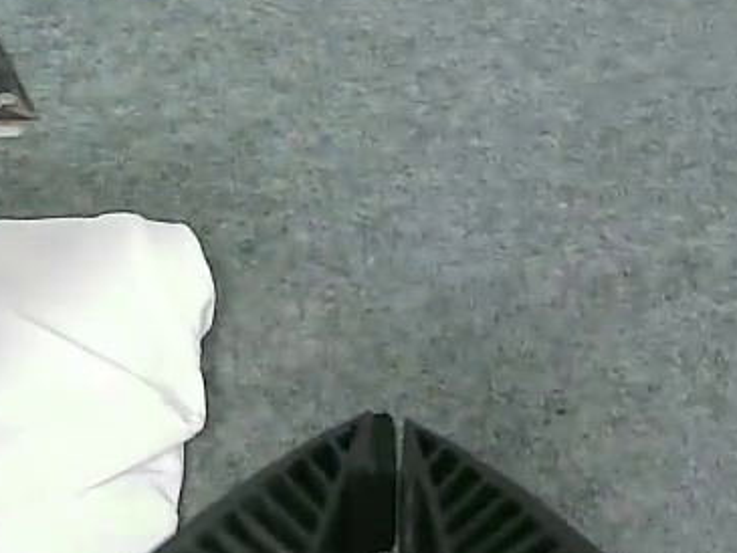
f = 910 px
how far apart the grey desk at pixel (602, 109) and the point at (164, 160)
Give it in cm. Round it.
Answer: 22
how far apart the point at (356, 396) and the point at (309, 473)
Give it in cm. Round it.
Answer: 24
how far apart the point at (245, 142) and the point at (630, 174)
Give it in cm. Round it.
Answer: 18
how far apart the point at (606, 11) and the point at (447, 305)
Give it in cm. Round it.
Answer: 22
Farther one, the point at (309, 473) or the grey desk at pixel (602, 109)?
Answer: grey desk at pixel (602, 109)
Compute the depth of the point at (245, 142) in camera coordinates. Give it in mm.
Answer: 417
